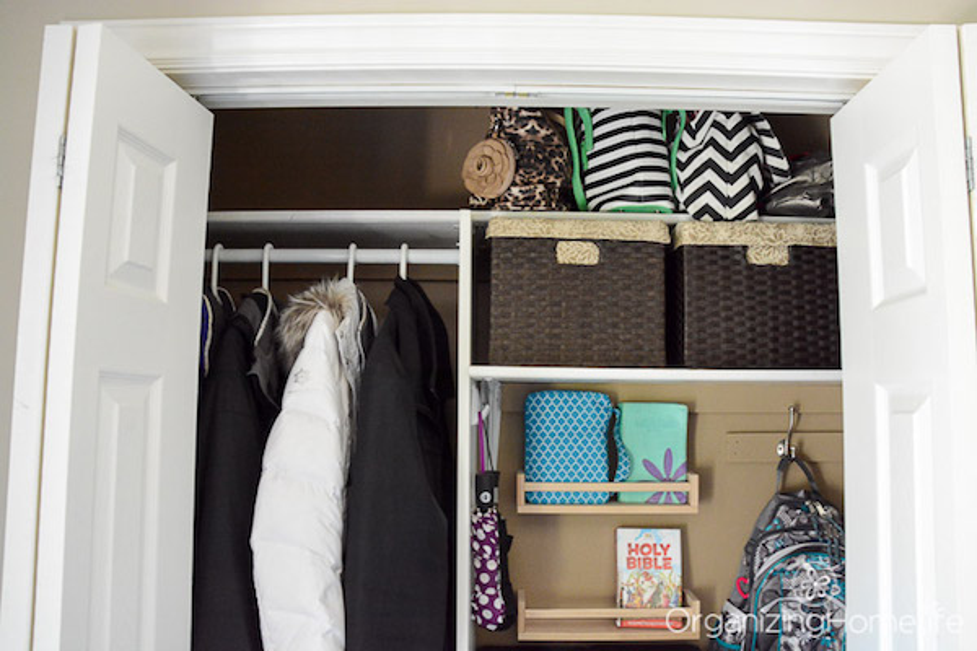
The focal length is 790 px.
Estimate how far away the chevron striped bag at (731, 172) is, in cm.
178.9
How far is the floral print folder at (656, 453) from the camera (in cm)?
200.2
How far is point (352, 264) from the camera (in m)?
1.79
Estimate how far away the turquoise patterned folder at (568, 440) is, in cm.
195.1
